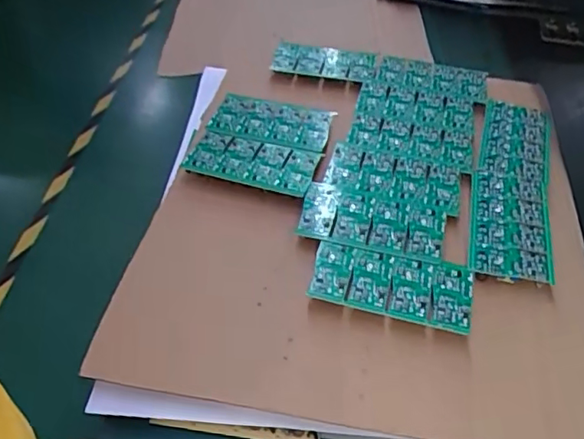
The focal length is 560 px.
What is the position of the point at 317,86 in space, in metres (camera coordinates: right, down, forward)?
(0.036, -0.187, 0.780)

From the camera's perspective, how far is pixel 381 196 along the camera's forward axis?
1.863ft

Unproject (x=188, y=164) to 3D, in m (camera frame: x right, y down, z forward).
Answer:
(-0.111, -0.059, 0.597)

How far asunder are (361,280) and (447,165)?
19.5 cm

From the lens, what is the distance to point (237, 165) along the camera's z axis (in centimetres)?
59.6

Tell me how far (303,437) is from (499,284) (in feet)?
0.721

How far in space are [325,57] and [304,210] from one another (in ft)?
1.049

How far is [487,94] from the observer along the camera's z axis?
0.746 metres

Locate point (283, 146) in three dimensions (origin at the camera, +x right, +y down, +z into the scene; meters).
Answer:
(-0.010, -0.081, 0.625)

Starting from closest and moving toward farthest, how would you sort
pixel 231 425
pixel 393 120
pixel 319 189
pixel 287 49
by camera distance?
pixel 231 425 → pixel 319 189 → pixel 393 120 → pixel 287 49

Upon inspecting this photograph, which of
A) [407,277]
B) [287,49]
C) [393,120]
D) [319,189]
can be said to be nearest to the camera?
[407,277]

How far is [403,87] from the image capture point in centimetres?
71.5

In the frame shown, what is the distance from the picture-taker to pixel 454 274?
0.493m

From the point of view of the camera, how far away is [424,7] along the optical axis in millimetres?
1103

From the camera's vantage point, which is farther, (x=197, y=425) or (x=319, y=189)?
(x=319, y=189)

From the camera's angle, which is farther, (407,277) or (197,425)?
(407,277)

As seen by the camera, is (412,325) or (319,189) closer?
(412,325)

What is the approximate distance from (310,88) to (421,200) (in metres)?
0.297

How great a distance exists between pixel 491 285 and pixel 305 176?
213 mm

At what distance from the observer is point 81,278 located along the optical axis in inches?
58.57

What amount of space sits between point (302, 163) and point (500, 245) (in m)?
0.219

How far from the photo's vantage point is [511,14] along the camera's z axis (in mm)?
1121

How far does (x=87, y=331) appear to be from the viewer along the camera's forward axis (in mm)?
1357
